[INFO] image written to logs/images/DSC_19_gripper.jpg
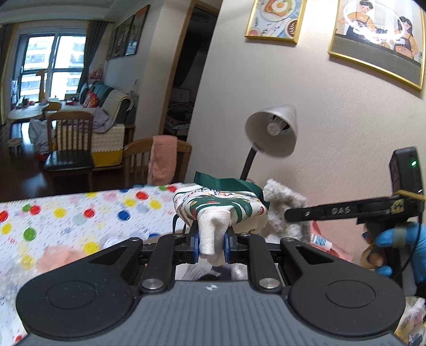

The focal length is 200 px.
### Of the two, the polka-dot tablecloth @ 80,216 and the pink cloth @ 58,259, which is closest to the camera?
pink cloth

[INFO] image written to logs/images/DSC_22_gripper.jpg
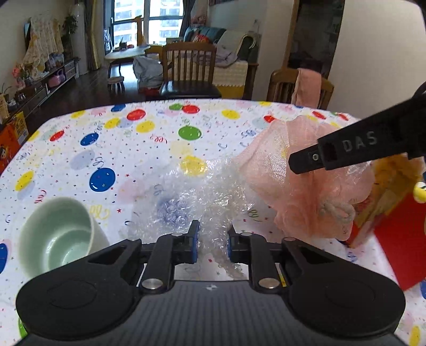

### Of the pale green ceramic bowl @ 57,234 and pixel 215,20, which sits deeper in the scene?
pixel 215,20

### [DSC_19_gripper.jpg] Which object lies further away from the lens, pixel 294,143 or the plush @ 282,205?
pixel 294,143

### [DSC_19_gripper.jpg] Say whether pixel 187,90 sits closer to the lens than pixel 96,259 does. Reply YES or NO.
NO.

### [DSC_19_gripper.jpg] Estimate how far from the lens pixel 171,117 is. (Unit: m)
3.449

